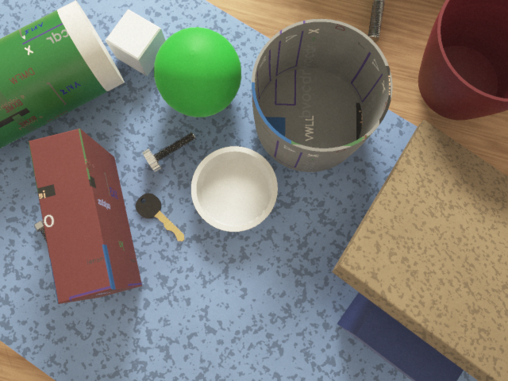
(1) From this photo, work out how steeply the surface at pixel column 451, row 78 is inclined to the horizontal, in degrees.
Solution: 85 deg.
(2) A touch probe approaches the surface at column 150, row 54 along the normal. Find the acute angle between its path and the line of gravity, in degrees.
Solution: 90 deg.
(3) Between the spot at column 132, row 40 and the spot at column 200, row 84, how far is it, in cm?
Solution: 8.1 cm.
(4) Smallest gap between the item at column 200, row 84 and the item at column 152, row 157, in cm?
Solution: 1.3 cm.
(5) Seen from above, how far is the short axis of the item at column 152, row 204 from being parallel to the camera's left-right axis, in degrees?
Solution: 46 deg.
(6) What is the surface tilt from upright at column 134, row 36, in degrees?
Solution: 90 deg.
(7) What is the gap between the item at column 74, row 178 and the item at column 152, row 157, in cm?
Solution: 2.5 cm.
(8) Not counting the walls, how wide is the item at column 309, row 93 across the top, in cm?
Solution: 9.1 cm.
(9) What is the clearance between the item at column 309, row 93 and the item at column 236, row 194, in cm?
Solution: 0.8 cm.
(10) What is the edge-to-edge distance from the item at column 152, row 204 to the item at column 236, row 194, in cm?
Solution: 2.2 cm.
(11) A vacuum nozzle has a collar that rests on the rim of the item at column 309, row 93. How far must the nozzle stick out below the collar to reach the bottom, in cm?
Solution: 6.8 cm.
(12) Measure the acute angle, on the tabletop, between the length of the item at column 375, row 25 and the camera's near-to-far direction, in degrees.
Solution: 11 deg.
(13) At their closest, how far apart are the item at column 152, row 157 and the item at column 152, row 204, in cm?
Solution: 1.7 cm.
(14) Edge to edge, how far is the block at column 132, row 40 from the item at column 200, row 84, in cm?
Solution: 1.3 cm.
